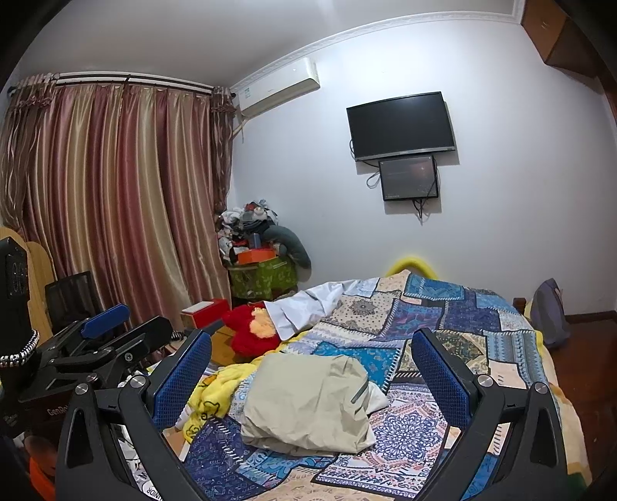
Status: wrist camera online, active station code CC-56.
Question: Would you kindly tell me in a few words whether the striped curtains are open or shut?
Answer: They are shut.

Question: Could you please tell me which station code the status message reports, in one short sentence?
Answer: The active station code is CC-56.

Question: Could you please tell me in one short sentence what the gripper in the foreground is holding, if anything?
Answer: The gripper isn't holding anything.

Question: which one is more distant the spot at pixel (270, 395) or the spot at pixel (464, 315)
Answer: spot at pixel (464, 315)

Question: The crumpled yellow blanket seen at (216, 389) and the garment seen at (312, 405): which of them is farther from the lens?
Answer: crumpled yellow blanket

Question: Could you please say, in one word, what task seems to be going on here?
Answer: Folding

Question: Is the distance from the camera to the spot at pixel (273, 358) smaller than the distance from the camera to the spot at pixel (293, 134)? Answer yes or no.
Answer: yes

